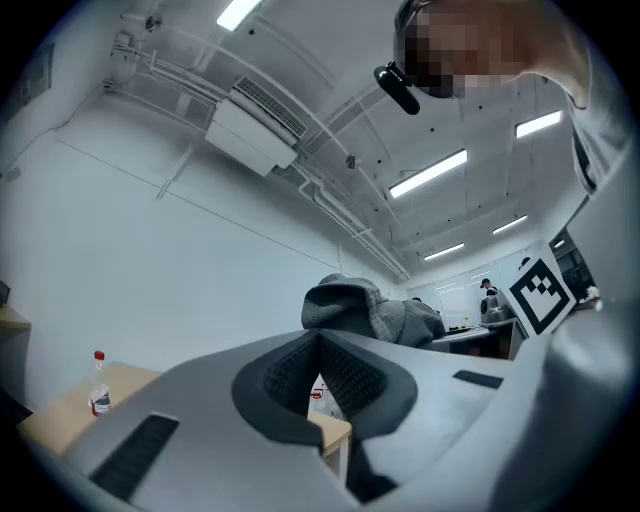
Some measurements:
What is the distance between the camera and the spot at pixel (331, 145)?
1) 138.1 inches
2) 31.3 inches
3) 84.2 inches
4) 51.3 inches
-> 3)
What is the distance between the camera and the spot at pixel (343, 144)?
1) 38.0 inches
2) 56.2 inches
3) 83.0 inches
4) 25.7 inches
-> 3)
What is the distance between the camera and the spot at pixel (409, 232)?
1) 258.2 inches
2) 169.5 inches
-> 2)
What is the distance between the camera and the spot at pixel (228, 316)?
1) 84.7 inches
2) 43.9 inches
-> 2)
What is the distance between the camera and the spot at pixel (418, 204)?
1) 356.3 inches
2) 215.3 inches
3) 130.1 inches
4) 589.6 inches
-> 3)
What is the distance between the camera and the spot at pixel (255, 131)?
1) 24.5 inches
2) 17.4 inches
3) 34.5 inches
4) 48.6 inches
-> 4)
